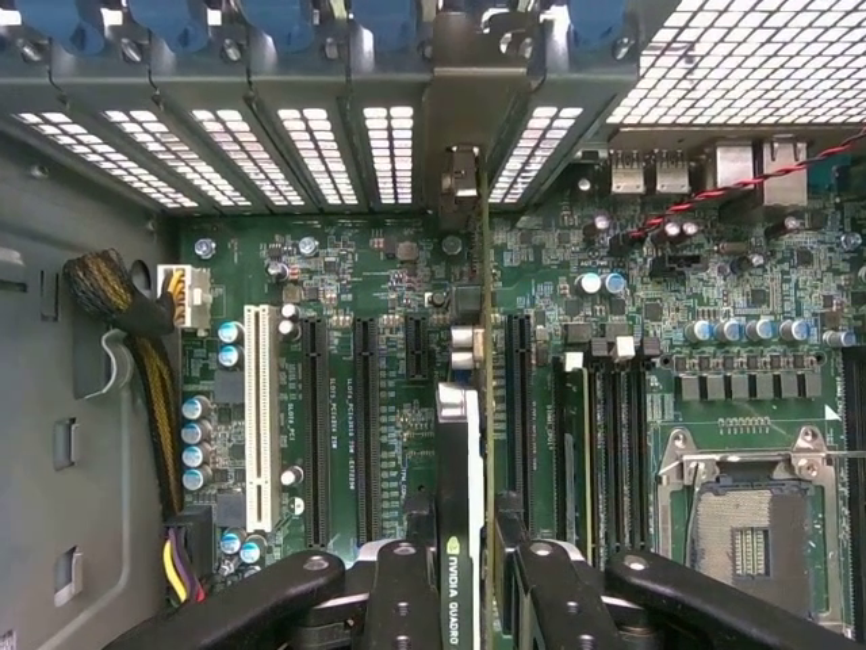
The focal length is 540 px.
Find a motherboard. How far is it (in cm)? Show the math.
Pixel: (678, 373)
Endpoints: (182, 387), (849, 412)
Span in the image = √((849 - 182)² + (412 - 387)²) = 667 px
Real span ≈ 27.7 cm
Depth = focal length · real span / span in the image = 540 · 27.7 / 667 = 22.4 cm
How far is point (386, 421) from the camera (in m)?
0.216
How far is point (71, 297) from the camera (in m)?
0.157
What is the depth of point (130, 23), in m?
0.106
